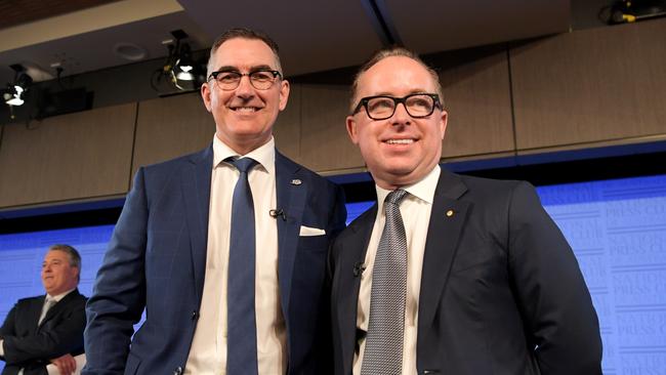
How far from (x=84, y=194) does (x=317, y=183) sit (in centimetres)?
307

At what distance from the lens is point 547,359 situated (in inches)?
52.4

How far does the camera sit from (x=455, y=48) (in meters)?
3.70

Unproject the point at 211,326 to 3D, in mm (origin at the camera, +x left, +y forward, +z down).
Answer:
(300, 1544, 343)

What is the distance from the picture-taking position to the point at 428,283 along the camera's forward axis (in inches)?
54.3

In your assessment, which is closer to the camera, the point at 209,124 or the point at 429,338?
the point at 429,338

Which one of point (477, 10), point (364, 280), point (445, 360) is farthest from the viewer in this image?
point (477, 10)

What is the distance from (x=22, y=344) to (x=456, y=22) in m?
3.00

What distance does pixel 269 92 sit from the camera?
1.78 meters

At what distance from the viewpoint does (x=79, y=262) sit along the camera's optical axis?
408cm

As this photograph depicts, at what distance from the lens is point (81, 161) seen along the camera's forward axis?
4.51 meters

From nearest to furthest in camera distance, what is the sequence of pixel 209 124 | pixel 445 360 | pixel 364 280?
pixel 445 360, pixel 364 280, pixel 209 124

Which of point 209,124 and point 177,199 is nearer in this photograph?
point 177,199

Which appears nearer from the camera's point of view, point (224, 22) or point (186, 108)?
point (224, 22)

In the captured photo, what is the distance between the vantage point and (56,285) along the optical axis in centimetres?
390

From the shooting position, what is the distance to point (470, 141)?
11.7ft

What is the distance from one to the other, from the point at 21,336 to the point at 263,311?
2827 millimetres

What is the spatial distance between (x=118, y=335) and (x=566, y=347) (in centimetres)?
106

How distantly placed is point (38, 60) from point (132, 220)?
3.68 metres

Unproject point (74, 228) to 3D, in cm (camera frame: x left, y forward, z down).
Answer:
(195, 471, 31)

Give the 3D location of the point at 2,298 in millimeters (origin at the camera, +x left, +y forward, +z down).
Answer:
(2540, 4805, 855)

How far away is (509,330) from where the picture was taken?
134 cm

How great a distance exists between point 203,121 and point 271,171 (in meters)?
2.59
